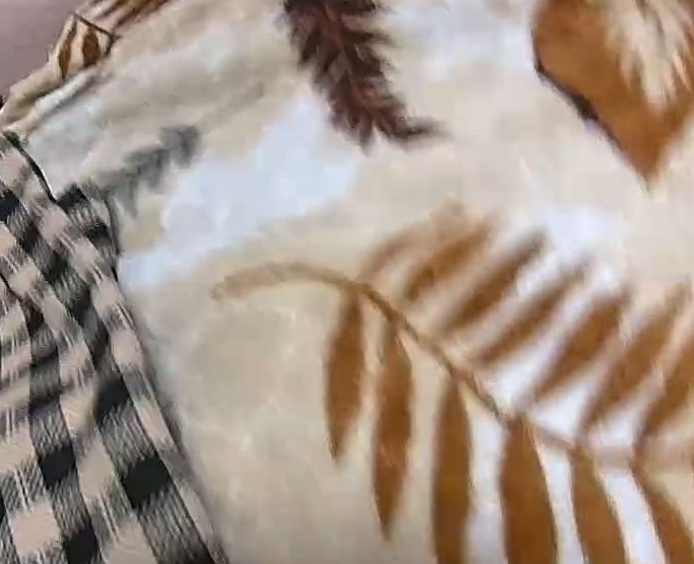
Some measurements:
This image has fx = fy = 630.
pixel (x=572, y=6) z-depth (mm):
271
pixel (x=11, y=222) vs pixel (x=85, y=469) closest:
pixel (x=85, y=469)
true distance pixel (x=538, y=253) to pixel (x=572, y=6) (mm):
159
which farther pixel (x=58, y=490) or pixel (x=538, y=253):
pixel (x=538, y=253)
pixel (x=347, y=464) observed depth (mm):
155
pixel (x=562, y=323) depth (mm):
171
